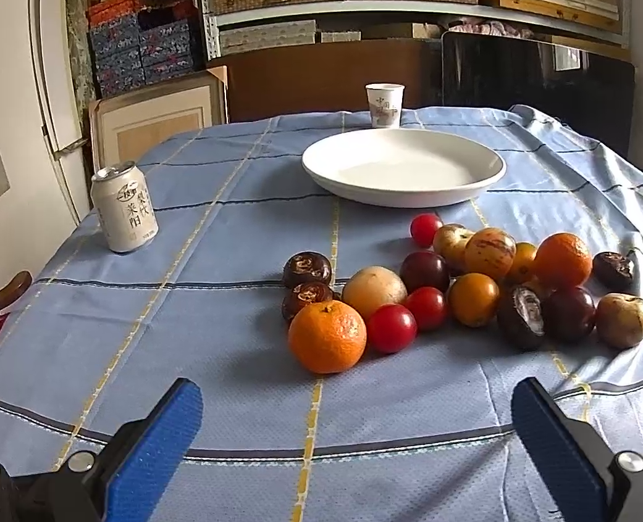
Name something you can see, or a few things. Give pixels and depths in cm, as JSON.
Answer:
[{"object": "worktop", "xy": [214, 314], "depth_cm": 29.4}, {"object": "empty white plate", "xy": [403, 166], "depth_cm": 51.4}, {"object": "drink can", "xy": [123, 207], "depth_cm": 36.5}, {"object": "blue tablecloth", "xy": [214, 265], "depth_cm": 35.4}]

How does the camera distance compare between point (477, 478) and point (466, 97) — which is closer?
point (477, 478)

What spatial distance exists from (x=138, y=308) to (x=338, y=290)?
179mm

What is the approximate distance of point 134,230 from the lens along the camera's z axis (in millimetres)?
383

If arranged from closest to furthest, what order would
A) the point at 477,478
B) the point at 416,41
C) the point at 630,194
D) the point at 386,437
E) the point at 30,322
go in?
the point at 477,478
the point at 386,437
the point at 30,322
the point at 630,194
the point at 416,41

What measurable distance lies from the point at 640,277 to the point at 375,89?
21.78 inches

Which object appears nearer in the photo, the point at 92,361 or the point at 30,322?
the point at 92,361

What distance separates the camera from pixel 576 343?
0.720 feet

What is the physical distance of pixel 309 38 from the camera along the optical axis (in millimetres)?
1373

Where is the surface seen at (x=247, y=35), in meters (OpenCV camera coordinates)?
(-0.322, -0.934, 1.358)

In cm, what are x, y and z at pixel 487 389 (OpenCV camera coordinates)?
(9.6, 7.5, 19.8)

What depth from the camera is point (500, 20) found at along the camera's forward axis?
130.8 cm

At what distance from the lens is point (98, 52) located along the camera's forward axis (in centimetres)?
136.3

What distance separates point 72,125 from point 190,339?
64.06 inches

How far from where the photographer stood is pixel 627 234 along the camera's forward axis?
1.075 ft

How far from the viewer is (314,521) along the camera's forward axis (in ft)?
0.46

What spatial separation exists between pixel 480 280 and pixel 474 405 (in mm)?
93

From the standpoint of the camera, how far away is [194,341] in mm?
269
